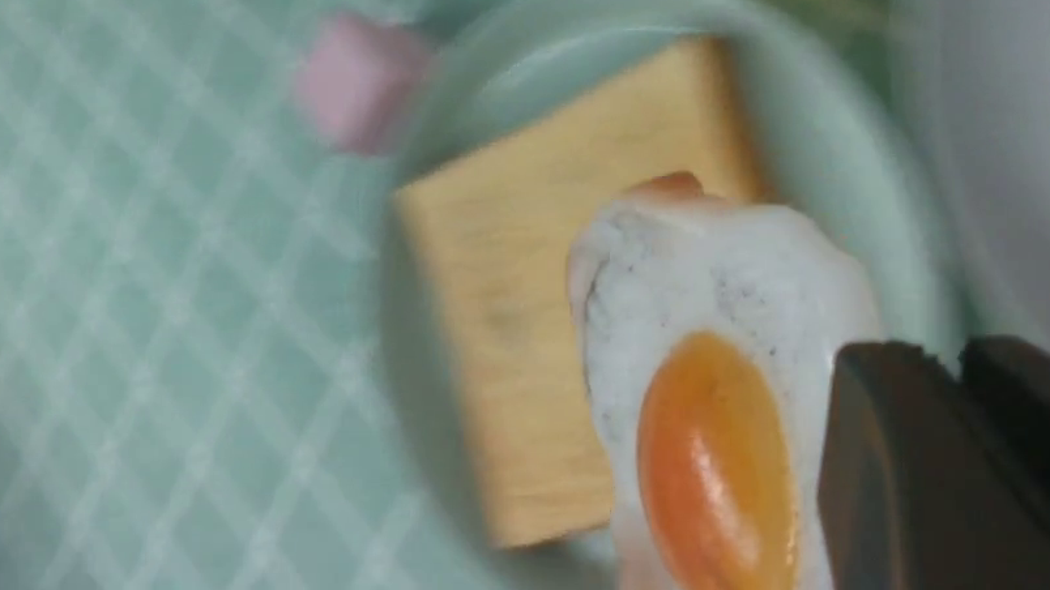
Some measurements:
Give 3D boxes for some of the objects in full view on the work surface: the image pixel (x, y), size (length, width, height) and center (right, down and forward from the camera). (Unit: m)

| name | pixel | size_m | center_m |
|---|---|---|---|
| pink block | [358, 80] | [0.039, 0.032, 0.036] | [-0.048, -0.070, 0.391] |

